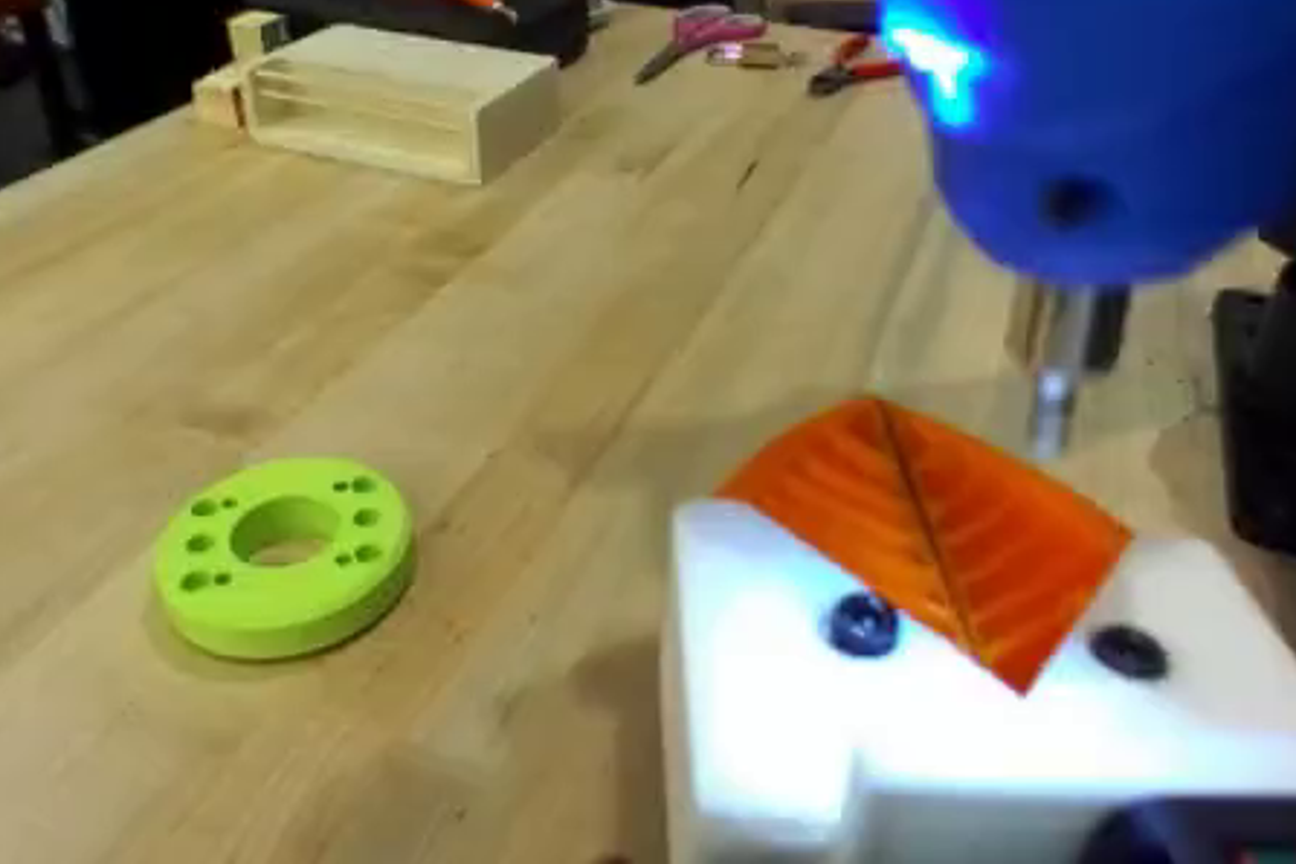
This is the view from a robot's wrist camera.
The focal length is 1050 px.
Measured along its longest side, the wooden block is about 0.215m.
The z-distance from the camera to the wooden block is 0.684m.
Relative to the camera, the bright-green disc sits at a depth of 0.390m.
